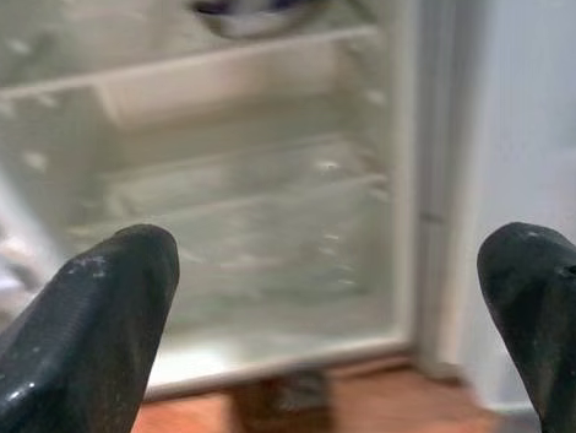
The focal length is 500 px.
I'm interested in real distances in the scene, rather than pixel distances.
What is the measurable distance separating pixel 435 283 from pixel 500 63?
272 mm

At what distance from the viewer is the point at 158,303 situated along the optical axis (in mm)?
91

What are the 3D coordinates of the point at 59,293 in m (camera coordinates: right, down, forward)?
(-0.031, 0.010, 0.068)

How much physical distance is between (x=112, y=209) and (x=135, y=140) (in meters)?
0.139

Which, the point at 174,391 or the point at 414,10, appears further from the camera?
the point at 174,391

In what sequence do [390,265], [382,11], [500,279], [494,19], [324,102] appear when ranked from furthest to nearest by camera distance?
[324,102], [390,265], [382,11], [494,19], [500,279]

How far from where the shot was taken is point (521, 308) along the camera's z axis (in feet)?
0.272

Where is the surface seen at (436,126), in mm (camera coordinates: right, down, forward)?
(130, -78, 432)

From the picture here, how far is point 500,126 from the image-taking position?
0.366 m

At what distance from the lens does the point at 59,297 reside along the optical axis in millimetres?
67

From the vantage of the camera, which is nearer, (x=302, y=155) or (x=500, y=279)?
(x=500, y=279)

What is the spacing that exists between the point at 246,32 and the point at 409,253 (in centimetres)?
29.0

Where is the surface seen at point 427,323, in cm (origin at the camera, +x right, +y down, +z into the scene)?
(16.7, 12.8, 59.0)

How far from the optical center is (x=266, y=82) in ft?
2.674

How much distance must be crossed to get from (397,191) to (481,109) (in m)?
0.165

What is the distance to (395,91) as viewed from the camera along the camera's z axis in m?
0.475

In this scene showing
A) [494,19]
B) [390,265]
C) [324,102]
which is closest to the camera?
[494,19]

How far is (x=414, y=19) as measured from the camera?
0.397 m

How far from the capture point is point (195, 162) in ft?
2.487

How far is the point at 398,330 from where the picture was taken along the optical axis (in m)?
0.681

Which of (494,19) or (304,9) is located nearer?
(494,19)

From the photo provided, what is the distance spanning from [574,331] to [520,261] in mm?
19

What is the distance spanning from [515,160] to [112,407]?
1.180ft
